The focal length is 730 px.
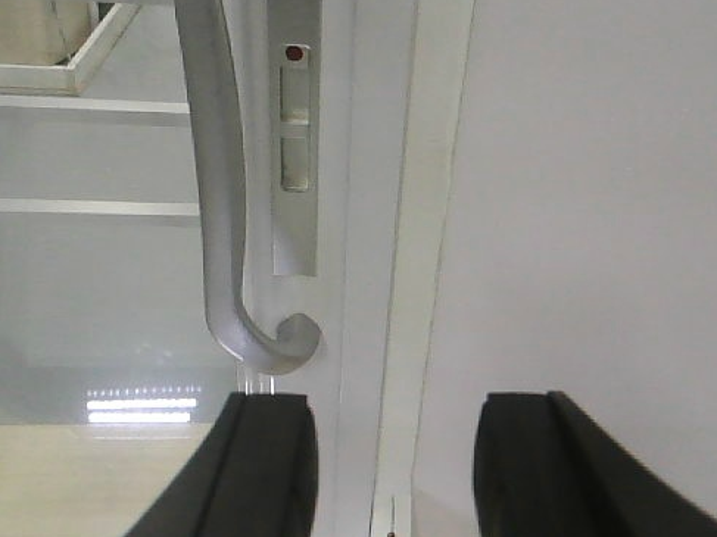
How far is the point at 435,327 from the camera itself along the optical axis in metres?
0.51

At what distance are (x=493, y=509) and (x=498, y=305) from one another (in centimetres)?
40.9

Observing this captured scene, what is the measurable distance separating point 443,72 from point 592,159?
11.0 centimetres

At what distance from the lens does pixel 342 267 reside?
0.46m

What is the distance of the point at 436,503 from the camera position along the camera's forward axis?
1.977ft

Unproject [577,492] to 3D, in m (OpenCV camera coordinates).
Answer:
(0.027, 0.028, 0.090)

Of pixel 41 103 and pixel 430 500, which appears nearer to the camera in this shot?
pixel 41 103

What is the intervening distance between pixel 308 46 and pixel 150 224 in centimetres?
15.5

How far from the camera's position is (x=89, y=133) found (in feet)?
1.38

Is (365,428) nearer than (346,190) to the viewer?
No

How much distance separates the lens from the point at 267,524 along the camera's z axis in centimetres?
8.2

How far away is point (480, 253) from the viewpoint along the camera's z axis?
47.2 cm

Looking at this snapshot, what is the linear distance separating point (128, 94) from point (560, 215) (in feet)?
0.87

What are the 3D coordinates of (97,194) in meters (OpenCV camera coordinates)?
(-0.154, -0.044, 0.445)

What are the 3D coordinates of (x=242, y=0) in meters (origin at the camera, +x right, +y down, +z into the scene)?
(-0.057, -0.132, 0.364)

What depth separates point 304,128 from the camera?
1.328ft

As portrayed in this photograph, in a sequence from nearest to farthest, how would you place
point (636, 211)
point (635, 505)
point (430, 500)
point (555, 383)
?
point (635, 505)
point (636, 211)
point (555, 383)
point (430, 500)

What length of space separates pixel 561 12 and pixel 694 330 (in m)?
0.26

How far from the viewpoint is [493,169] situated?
1.435 feet

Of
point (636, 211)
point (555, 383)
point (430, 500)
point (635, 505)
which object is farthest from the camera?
point (430, 500)

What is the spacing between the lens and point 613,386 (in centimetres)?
54.6

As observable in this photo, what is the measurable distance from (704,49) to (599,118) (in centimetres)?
6.6
